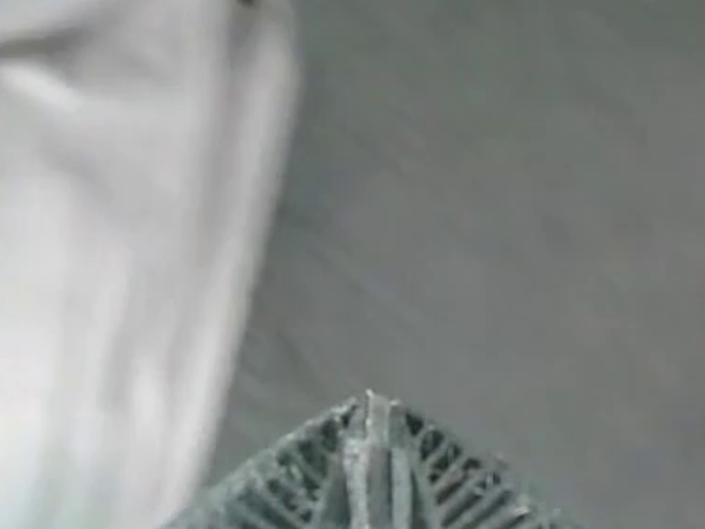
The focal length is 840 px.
Input: How far off is pixel (113, 385) from pixel (621, 454)? Give it in inches.
Output: 4.5 inches
Input: Pixel (621, 454) is less than 3 inches from camera, true?
Output: no
Input: distance from camera to pixel (113, 385)? Give it in inches.
Output: 7.6 inches
Input: What is the depth value of pixel (98, 132)? Give it in inches.
Output: 7.8 inches
Input: Could you estimate how far pixel (194, 6) is from the camera? Give it in inches.
Output: 7.9 inches
Input: camera to pixel (501, 34) distance pls
Give it in inches.
Output: 7.8 inches
